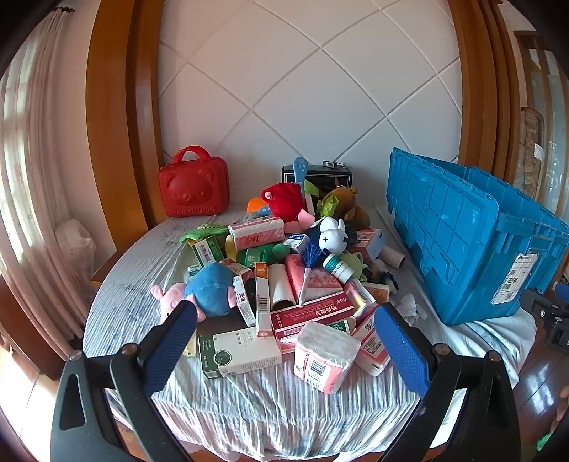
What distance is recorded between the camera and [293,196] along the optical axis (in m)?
0.544

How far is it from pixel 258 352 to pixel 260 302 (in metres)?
0.087

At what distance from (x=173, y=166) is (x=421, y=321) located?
3.210 ft

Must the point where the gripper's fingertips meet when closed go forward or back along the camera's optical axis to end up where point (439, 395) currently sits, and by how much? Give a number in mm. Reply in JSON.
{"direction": "back", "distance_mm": 88}

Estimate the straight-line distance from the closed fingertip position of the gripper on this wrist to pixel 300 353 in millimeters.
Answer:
176

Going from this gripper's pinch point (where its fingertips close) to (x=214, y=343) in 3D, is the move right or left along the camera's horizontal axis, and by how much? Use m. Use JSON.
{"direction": "left", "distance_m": 0.120}

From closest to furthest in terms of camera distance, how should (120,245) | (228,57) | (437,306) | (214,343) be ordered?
(214,343) → (437,306) → (228,57) → (120,245)

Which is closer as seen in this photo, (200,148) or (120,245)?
(200,148)

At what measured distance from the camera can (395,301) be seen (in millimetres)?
448

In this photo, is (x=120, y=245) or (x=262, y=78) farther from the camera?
(x=120, y=245)

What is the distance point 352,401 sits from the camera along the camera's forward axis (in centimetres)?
26.5

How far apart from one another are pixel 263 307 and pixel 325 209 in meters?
0.327

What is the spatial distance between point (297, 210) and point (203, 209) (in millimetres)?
478

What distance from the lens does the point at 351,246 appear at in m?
0.541

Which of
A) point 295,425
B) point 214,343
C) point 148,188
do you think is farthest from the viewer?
point 148,188

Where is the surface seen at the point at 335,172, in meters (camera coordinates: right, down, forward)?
(0.202, -0.260, 0.802)

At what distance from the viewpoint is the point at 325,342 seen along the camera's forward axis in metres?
0.258

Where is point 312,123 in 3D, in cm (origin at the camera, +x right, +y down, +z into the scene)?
(12.5, -49.4, 82.3)

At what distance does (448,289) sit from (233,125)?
0.953 metres

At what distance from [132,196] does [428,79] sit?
1517 mm

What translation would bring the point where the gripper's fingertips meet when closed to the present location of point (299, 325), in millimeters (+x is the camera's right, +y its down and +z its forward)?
(27, 106, 207)

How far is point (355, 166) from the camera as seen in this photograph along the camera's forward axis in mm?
907

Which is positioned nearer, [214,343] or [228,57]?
[214,343]

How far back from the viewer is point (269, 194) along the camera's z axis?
542 mm

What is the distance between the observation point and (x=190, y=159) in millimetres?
856

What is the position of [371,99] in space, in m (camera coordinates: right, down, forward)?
(0.384, -0.608, 0.746)

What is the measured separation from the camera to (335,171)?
0.805m
